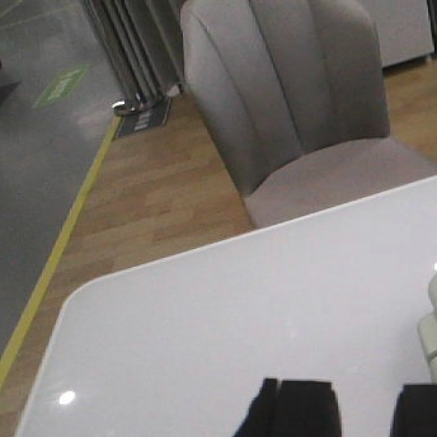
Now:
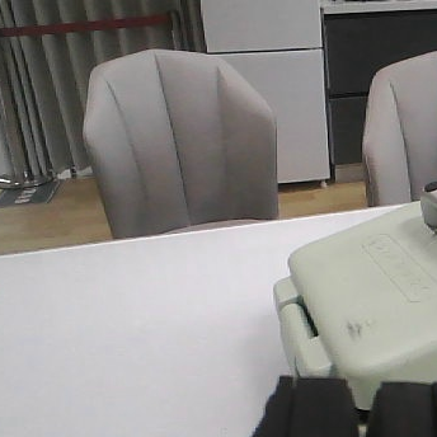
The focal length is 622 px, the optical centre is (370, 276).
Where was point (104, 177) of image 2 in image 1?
[214, 125]
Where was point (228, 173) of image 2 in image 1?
[332, 93]
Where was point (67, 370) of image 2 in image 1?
[229, 413]
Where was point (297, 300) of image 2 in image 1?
out of view
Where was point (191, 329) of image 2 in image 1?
[336, 352]
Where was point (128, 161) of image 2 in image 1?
[234, 102]
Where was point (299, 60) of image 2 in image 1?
out of view
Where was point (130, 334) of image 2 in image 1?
[279, 363]
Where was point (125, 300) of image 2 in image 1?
[266, 315]
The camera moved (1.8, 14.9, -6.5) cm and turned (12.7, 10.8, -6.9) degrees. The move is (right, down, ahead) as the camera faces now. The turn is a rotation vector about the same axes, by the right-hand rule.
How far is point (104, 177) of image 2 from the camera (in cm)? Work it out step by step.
Same point in image 1: (214, 125)
Lens distortion: small
Corrected for the turn = (214, 125) rotated by (-12.7, -10.8, 6.9) degrees = (101, 235)
Disparity in y = 235 - 177 = 58 px
Pixels from centre = 235 - 276 = -41 px
Depth = (focal length * move down - pixels from centre * move ahead) / disparity = (622 * 14.9 - (-41) * (-6.5)) / 58 = (9267.8 - 266.5) / 58 = 9001.3 / 58 = 155.2 cm
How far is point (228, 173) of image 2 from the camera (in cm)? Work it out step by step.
Same point in image 1: (332, 93)
Lens distortion: small
Corrected for the turn = (332, 93) rotated by (-12.7, -10.8, 6.9) degrees = (229, 223)
Disparity in y = 223 - 173 = 50 px
Pixels from centre = 223 - 276 = -53 px
Depth = (focal length * move down - pixels from centre * move ahead) / disparity = (622 * 14.9 - (-53) * (-6.5)) / 50 = (9267.8 - 344.5) / 50 = 8923.3 / 50 = 178.5 cm
